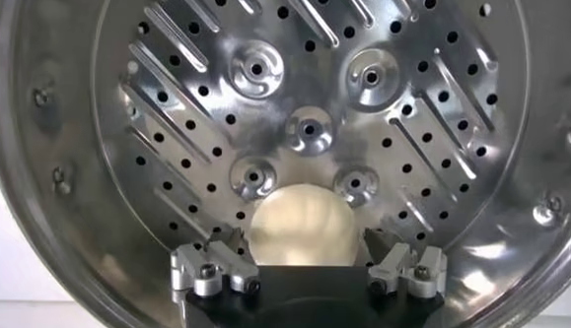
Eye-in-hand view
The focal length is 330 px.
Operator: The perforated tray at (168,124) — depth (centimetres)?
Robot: Estimated at 22.6 centimetres.
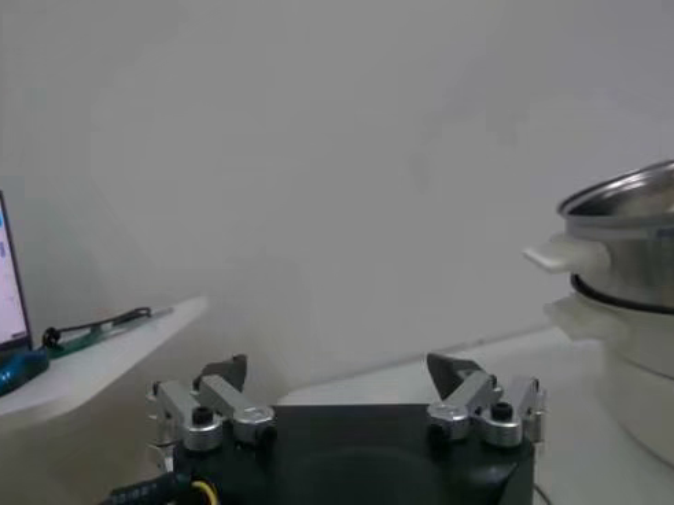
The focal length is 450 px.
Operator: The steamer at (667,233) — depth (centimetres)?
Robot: Estimated at 31.3 centimetres.
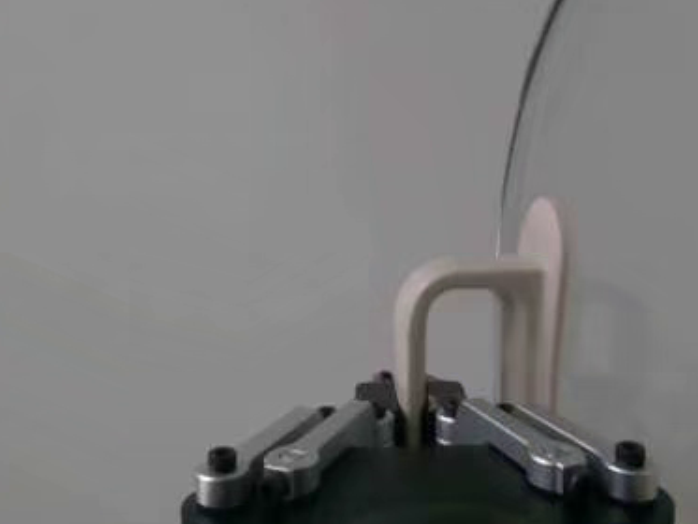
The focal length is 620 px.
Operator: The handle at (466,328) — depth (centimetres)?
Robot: Estimated at 60.9 centimetres.
